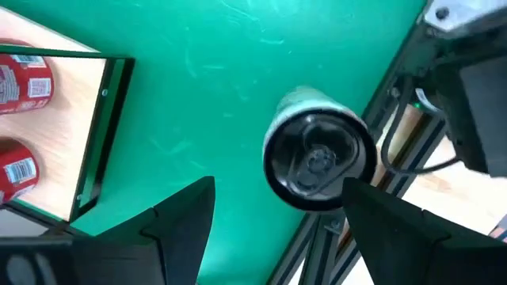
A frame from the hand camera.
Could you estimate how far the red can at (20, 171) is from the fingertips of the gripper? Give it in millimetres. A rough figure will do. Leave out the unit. 297
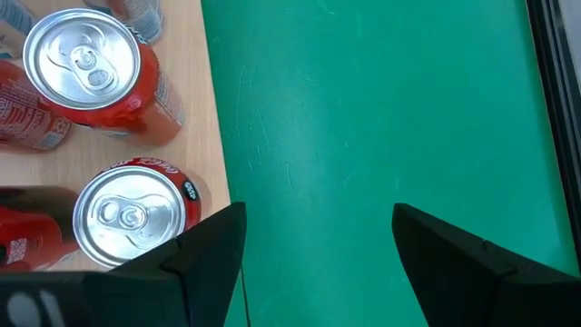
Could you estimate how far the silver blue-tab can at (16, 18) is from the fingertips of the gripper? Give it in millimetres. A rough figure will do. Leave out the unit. 293
